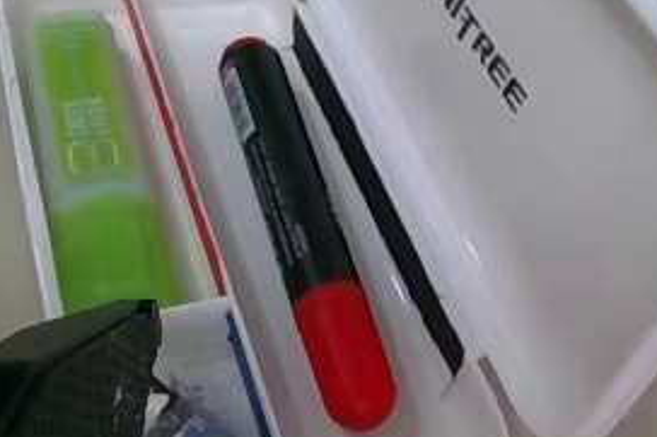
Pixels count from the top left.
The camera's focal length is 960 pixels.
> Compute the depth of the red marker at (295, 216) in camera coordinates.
The red marker at (295, 216) sits about 247 mm away.
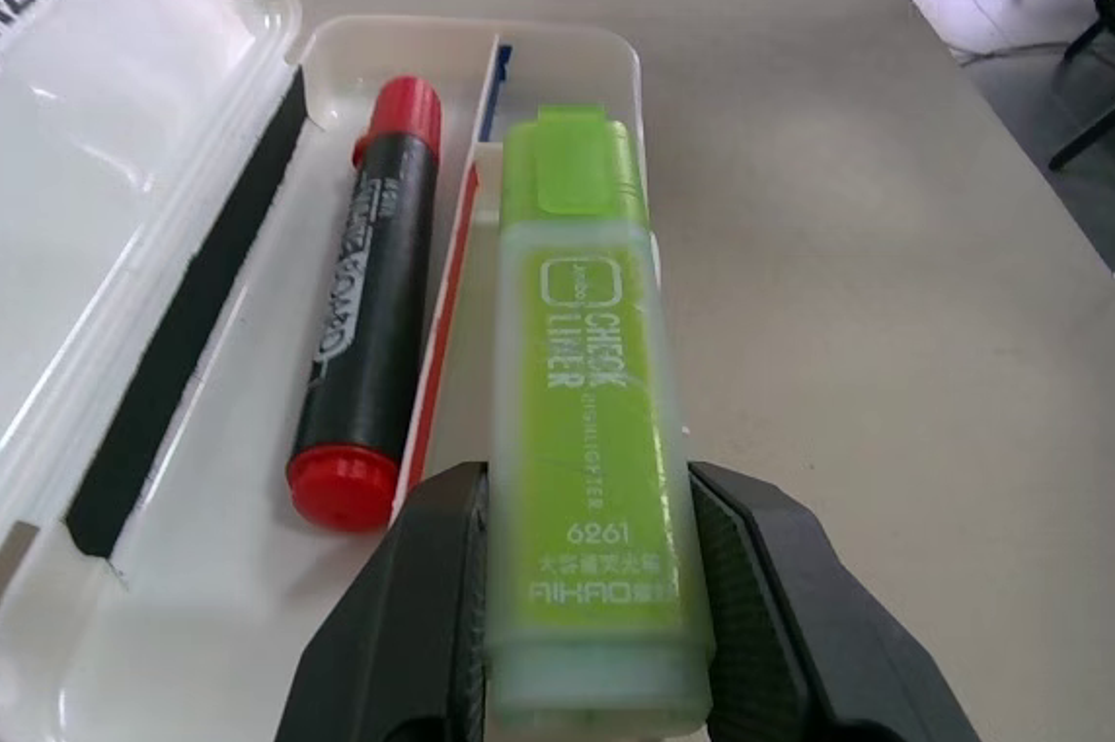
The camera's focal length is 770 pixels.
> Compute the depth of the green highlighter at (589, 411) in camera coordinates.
The green highlighter at (589, 411) sits about 94 mm away.
